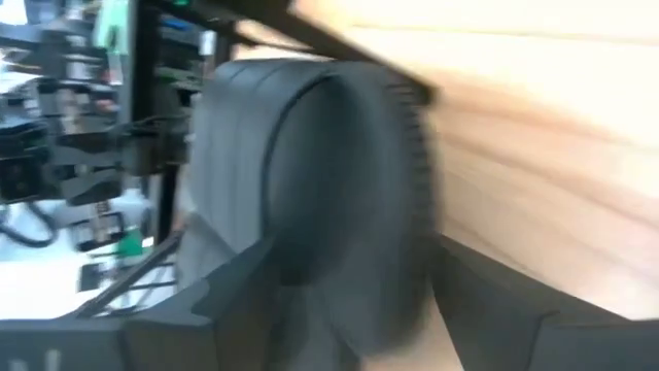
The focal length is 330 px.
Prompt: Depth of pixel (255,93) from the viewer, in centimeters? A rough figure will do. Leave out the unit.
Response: 14

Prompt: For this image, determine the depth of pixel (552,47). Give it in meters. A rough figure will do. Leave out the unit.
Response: 0.14

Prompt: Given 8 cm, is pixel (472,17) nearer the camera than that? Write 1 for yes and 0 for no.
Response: 0

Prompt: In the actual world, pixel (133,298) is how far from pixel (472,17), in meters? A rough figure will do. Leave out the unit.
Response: 0.71

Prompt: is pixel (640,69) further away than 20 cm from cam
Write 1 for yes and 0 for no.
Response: 0

